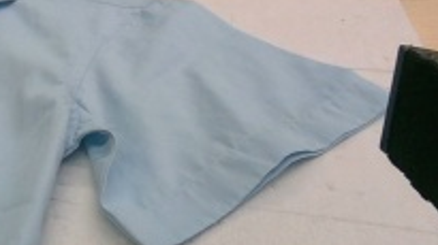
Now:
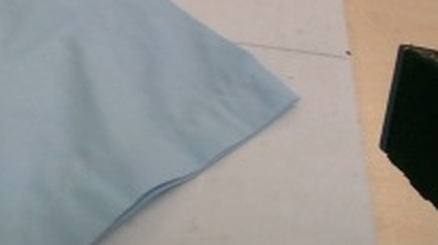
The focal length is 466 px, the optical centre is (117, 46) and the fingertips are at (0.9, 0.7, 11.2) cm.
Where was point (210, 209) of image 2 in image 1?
[341, 175]
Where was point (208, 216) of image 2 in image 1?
[341, 180]
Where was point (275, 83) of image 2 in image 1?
[377, 89]
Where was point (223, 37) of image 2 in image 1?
[321, 62]
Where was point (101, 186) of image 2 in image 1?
[244, 156]
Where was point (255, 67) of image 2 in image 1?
[356, 78]
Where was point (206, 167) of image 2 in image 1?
[330, 147]
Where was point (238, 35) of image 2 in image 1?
[333, 62]
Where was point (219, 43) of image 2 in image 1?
[318, 66]
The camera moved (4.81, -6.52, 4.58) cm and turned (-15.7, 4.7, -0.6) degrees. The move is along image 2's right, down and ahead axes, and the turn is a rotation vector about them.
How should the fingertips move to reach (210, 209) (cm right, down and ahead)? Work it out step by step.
Match in image 1: (341, 175)
Lens distortion: small
Corrected for the turn = (341, 175) rotated by (15.7, -4.7, 0.6) degrees = (288, 44)
Shift in y = 44 − 209 = -165 px
Pixels from centre = 44 − 46 = -2 px
Depth = (focal length × move down − pixels from centre × move ahead) ÷ shift = (466 × (-6.52) − (-2) × 4.58) ÷ (-165) = (-3038.32 − (-9.16)) ÷ (-165) = -3029.16 ÷ (-165) = 18.4 cm
Right of the camera = (x − centre x) × depth ÷ focal length = (210 − 117) × 18.4 ÷ 466 = 3.7 cm
Down from the camera = (y − centre y) × depth ÷ focal length = (209 − 46) × 18.4 ÷ 466 = 6.4 cm
Offset = (right, down, depth) − fingertips = (3.7, 6.4, 18.4) − (0.9, 0.7, 11.2) = (2.8, 5.7, 7.2) cm
Would closing now pinch that exact spot? no
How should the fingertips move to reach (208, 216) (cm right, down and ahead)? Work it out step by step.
Match in image 1: (341, 180)
Lens distortion: small
Corrected for the turn = (341, 180) rotated by (15.7, -4.7, 0.6) degrees = (287, 48)
Shift in y = 48 − 216 = -168 px
Pixels from centre = 48 − 46 = 2 px
Depth = (focal length × move down − pixels from centre × move ahead) ÷ shift = (466 × (-6.52) − 2 × 4.58) ÷ (-168) = (-3038.32 − 9.16) ÷ (-168) = -3047.48 ÷ (-168) = 18.1 cm
Right of the camera = (x − centre x) × depth ÷ focal length = (208 − 117) × 18.1 ÷ 466 = 3.5 cm
Down from the camera = (y − centre y) × depth ÷ focal length = (216 − 46) × 18.1 ÷ 466 = 6.6 cm
Offset = (right, down, depth) − fingertips = (3.5, 6.6, 18.1) − (0.9, 0.7, 11.2) = (2.6, 5.9, 6.9) cm
Would closing now pinch that exact spot? no
